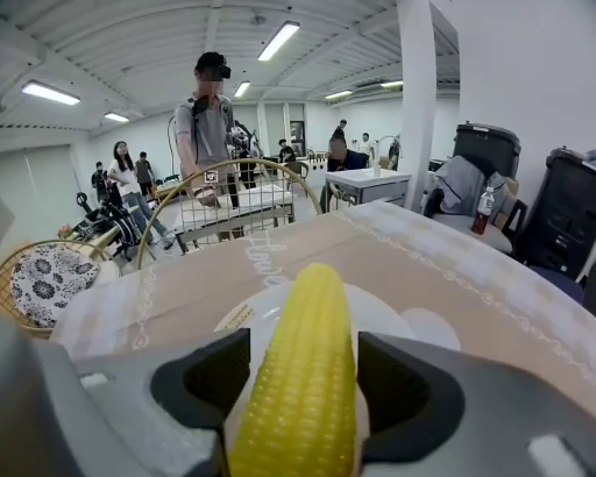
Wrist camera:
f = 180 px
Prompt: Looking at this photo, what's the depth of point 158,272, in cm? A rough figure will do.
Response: approximately 20 centimetres

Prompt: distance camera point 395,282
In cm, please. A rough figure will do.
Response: approximately 16 centimetres

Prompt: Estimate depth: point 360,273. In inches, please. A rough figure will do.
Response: approximately 7 inches

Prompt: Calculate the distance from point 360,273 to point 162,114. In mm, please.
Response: approximately 6209 millimetres

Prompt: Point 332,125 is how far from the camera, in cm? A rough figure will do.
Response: approximately 545 centimetres

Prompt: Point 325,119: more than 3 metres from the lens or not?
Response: yes

